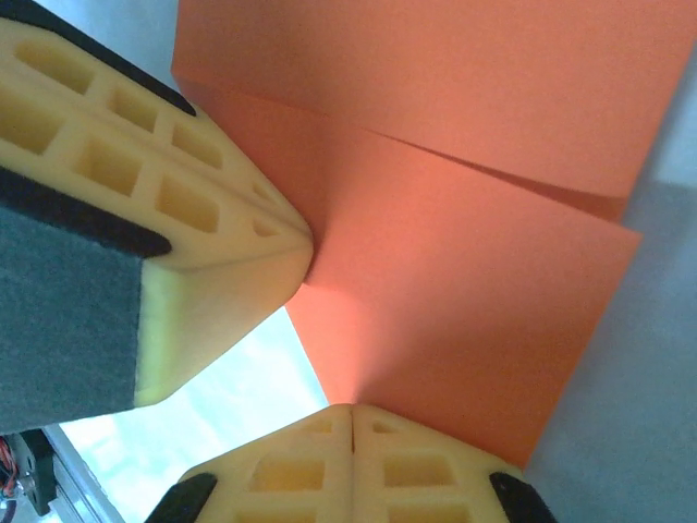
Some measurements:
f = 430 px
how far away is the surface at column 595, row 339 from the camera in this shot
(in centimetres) 6.1 cm
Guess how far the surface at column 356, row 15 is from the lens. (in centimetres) 7.2 cm
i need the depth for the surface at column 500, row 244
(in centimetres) 6.5 cm
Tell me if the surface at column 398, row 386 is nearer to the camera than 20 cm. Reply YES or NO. YES
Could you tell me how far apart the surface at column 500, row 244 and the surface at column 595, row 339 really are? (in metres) 0.019 m
